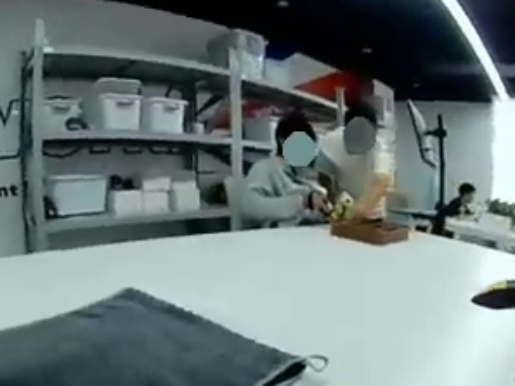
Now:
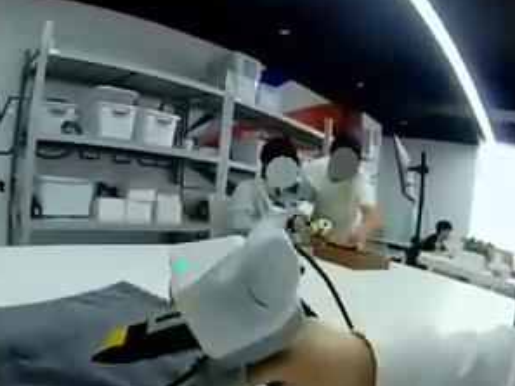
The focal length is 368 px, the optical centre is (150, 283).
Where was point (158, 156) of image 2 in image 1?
[170, 143]
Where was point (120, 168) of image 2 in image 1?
[132, 159]
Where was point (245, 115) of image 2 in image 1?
[253, 92]
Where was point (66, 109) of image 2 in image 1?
[69, 106]
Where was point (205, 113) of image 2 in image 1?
[212, 94]
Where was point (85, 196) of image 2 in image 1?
[99, 191]
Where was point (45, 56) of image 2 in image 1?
[41, 55]
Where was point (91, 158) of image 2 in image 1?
[101, 152]
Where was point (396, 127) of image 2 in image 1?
[408, 91]
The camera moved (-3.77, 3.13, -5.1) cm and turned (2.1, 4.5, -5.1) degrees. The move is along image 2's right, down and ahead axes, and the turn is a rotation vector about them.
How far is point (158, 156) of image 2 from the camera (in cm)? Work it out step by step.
In image 1: (170, 143)
Lens distortion: too large to triangulate
Depth by eye ≈ 316.3 cm
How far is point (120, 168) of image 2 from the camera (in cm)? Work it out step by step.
In image 1: (132, 159)
Lens distortion: too large to triangulate
Depth by eye ≈ 302.4 cm
